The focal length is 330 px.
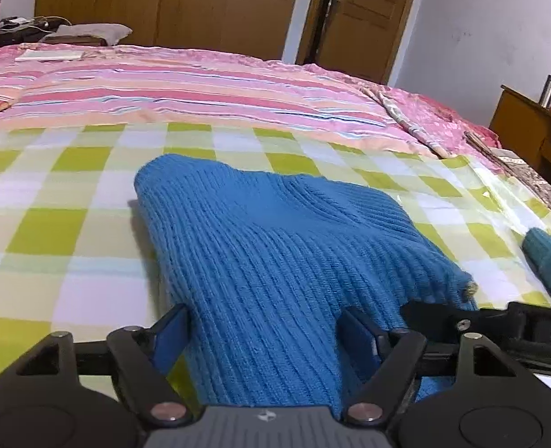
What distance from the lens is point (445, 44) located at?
2.146 m

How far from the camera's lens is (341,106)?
0.659 meters

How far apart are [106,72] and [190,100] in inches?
10.48

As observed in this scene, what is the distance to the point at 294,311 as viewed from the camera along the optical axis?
0.141 m

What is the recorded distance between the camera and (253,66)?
2.927 ft

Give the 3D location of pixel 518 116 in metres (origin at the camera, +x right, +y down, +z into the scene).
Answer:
(1.125, -0.506, 1.184)

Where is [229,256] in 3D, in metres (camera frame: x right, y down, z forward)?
(-0.022, 0.016, 0.162)

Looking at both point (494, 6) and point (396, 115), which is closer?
point (396, 115)

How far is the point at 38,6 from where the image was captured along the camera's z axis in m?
1.340

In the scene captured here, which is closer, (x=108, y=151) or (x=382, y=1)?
(x=108, y=151)

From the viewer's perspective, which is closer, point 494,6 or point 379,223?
point 379,223

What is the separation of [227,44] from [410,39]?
1.760m

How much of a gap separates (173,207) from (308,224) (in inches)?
3.22

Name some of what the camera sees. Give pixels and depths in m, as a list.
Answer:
- pink striped quilt (196, 89): 0.566 m
- wooden bedside shelf (532, 134): 1.115 m
- blue ribbed knit garment (263, 237): 0.175 m
- green-and-white checked sheet (39, 237): 0.197 m

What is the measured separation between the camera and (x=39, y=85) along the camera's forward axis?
506 millimetres

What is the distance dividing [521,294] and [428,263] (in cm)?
19.2

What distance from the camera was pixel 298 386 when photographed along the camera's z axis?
12.2 centimetres

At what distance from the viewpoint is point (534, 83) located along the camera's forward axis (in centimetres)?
145.3
